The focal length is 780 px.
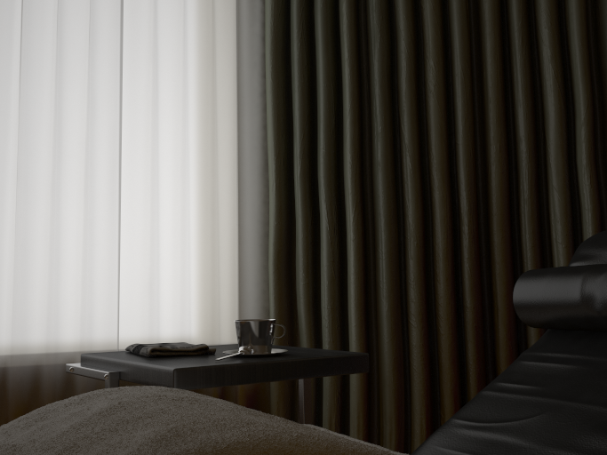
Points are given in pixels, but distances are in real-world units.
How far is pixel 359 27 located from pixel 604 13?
82cm

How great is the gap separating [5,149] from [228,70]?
848 mm

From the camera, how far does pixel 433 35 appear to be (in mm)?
2650

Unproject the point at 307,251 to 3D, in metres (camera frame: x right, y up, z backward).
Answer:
(0.02, -0.08, -2.73)

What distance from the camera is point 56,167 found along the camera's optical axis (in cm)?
253

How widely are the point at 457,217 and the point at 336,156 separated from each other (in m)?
0.46

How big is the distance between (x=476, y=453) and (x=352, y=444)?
617mm

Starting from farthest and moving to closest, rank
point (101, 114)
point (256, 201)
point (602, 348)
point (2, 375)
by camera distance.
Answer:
1. point (256, 201)
2. point (101, 114)
3. point (2, 375)
4. point (602, 348)

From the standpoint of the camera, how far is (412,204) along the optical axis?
8.59 feet

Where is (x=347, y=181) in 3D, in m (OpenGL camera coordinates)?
(0.15, 0.16, -2.68)

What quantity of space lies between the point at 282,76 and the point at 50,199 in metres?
0.92

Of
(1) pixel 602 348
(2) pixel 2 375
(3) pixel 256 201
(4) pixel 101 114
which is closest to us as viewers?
(1) pixel 602 348

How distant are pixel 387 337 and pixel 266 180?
0.74 meters

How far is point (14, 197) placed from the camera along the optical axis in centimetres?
250

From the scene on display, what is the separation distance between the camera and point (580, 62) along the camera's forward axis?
2.51 m

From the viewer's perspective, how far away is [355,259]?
2640 millimetres

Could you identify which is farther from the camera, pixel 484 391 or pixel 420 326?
pixel 420 326

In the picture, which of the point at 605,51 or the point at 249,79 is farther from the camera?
the point at 249,79

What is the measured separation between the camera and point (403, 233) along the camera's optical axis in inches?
106

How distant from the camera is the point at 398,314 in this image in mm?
2612

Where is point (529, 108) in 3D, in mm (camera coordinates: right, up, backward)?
(745, 392, -2577)

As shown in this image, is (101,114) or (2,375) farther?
(101,114)

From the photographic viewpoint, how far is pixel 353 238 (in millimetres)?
2648
